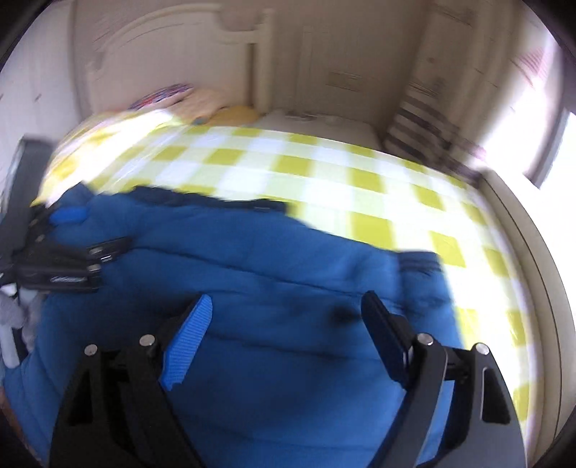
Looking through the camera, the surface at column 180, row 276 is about 0.128m away.
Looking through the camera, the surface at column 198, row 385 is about 0.091m away.
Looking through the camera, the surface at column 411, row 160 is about 0.691m away.
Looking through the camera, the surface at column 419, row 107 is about 0.581m away.
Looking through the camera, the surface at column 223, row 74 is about 0.860m away.
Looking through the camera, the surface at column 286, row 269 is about 0.145m away.
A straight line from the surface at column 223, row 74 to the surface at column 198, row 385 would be 1.210m long.
